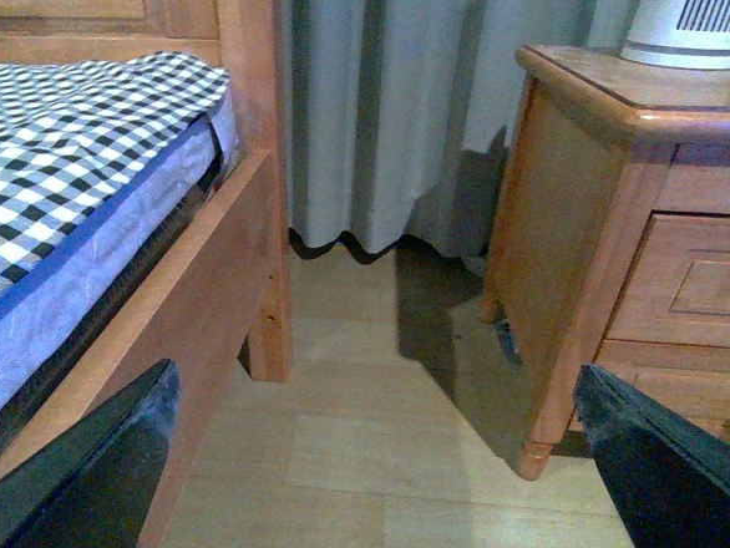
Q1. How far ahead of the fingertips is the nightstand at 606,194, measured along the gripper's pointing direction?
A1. About 36 cm.

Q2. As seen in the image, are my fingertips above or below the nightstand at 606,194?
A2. The fingertips appear below the nightstand at 606,194 in the image.

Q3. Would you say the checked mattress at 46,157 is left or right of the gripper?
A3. Looks like left.

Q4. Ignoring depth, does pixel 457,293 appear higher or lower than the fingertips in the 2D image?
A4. In the 2D image, pixel 457,293 appears higher than the fingertips.

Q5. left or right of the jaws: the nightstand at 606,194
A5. Right, that's it.

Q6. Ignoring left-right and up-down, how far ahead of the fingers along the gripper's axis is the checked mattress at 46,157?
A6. 21 cm in the pointing direction.

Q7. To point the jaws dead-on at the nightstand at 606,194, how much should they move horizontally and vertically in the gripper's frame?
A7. Shift 25 cm to the right and 9 cm down.

